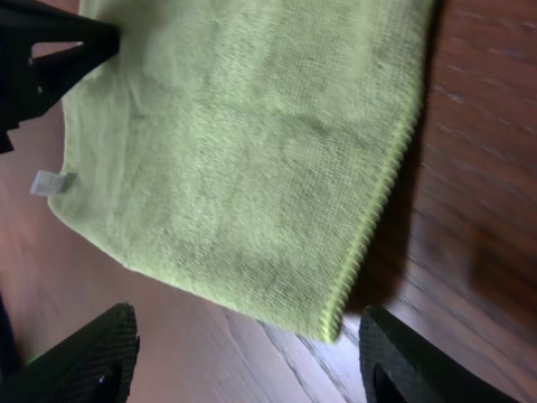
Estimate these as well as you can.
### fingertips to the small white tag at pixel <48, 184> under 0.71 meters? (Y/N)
Y

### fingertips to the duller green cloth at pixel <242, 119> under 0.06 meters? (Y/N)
N

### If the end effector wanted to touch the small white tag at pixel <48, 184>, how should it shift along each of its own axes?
left by 0.178 meters; down by 0.050 meters; forward by 0.227 meters

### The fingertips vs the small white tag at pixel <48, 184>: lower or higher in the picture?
lower

